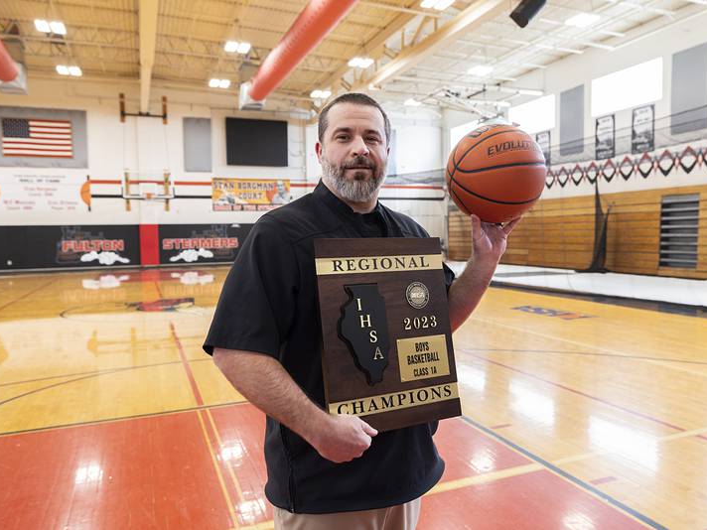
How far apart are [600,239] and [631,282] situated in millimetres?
1988

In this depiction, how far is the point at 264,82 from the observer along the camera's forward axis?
13129 mm

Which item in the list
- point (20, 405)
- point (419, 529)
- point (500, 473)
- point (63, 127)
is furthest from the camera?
point (63, 127)

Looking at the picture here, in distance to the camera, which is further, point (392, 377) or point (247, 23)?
point (247, 23)

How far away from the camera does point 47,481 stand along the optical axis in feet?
9.06

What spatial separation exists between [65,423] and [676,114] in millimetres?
12062

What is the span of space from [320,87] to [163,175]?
596 centimetres

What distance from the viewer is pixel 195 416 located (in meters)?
3.73

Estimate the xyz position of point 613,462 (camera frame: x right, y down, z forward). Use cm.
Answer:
(144, 109, 285)

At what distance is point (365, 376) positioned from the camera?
3.95 ft

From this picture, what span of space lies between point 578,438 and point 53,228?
57.4 ft

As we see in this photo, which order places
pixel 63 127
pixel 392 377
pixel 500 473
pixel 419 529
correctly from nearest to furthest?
1. pixel 392 377
2. pixel 419 529
3. pixel 500 473
4. pixel 63 127

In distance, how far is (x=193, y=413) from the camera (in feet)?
12.5

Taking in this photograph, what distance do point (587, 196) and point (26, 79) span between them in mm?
15687

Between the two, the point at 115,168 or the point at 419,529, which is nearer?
the point at 419,529

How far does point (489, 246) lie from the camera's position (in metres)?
1.61

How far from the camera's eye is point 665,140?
38.7ft

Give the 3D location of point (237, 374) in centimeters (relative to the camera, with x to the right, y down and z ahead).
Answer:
(-25, 24, 114)

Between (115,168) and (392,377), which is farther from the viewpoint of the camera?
(115,168)

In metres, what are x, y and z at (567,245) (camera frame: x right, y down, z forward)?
(5.91, -0.53, 14.27)

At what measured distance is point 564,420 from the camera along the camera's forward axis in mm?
3485

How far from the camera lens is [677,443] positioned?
10.1 ft

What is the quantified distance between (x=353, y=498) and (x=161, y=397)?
3338 mm
